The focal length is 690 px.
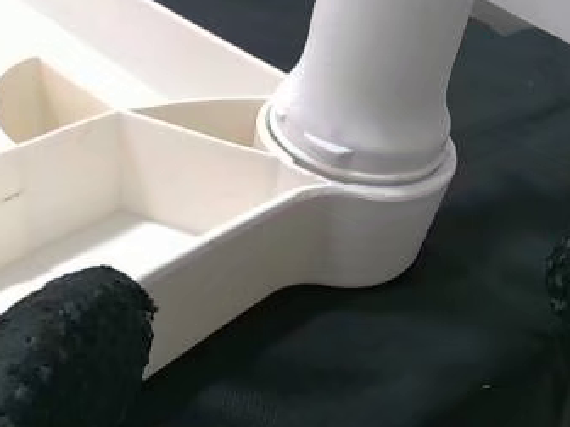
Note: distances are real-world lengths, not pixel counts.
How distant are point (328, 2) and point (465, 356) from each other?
93 mm

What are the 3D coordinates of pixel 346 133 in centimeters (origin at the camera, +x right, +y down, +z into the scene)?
(1.5, -1.9, 16.4)

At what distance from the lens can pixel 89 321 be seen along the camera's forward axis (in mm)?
81

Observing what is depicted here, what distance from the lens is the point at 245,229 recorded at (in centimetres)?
15.1

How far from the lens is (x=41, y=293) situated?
0.283 feet

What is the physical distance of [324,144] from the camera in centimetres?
16.6

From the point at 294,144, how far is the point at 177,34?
67mm

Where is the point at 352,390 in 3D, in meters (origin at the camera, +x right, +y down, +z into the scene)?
(0.016, 0.041, 0.160)

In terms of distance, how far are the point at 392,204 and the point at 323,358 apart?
41 mm

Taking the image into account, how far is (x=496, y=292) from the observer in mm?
192

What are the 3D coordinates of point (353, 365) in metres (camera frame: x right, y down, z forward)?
(0.017, 0.037, 0.166)

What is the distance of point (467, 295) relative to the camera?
0.621 feet

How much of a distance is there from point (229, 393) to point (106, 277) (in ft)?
0.221

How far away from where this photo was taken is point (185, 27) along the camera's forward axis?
21.2cm

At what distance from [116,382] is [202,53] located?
14.4cm

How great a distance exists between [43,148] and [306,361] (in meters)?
0.079

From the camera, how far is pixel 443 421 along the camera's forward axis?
15.9 centimetres

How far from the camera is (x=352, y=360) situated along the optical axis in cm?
16.7
